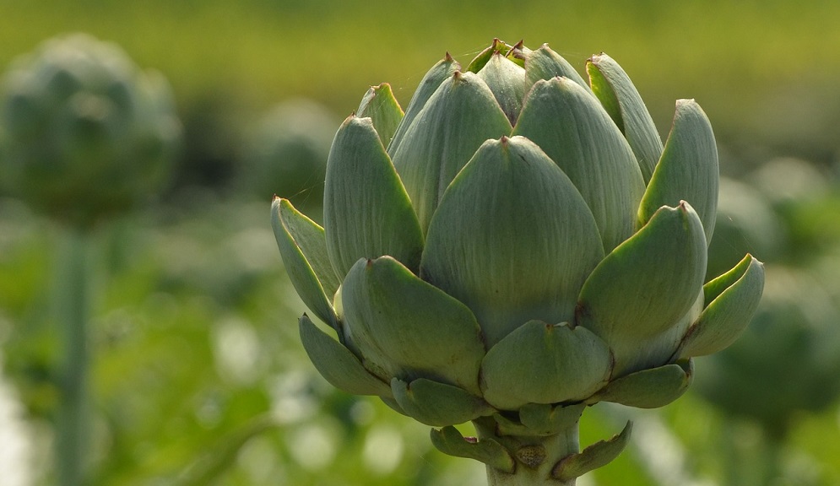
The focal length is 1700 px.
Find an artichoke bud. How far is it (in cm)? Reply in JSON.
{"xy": [518, 256], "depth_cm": 36.5}
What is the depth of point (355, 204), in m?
0.379
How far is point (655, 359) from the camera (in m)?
0.377
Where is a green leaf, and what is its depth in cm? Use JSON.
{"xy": [512, 238], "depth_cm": 36.4}
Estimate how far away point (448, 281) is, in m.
0.372
